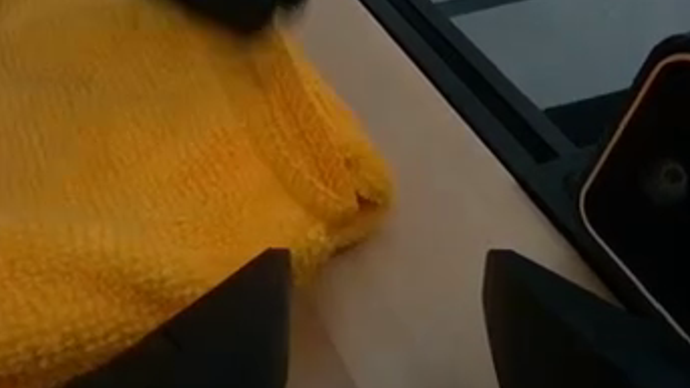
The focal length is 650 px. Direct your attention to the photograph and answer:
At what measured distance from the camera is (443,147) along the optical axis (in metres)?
0.16

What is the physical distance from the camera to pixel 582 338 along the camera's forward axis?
0.243 feet

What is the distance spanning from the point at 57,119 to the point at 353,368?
0.252ft

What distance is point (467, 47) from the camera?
18.7 cm

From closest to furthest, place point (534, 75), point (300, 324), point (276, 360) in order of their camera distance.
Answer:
point (276, 360) < point (300, 324) < point (534, 75)

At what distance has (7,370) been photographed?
100 mm

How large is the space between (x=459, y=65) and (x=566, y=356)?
0.12m

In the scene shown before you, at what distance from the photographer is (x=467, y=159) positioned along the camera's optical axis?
0.518 ft

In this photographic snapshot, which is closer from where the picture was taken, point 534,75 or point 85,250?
point 85,250

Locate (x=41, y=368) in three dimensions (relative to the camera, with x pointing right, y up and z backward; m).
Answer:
(-0.048, -0.028, -0.103)

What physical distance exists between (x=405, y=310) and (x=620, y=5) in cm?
174.0

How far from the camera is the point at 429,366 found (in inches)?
4.76

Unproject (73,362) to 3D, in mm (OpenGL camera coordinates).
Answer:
(-44, -27, -105)

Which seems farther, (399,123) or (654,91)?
(399,123)

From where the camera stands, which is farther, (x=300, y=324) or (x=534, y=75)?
(x=534, y=75)

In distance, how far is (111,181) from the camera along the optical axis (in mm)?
123

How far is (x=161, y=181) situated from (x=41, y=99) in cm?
3.4

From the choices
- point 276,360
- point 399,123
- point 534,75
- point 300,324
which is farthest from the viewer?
point 534,75

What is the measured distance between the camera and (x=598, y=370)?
0.07 metres

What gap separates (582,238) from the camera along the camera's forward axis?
0.14 meters

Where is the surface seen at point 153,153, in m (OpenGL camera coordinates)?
(-0.038, 0.008, -0.129)

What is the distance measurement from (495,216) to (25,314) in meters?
0.10
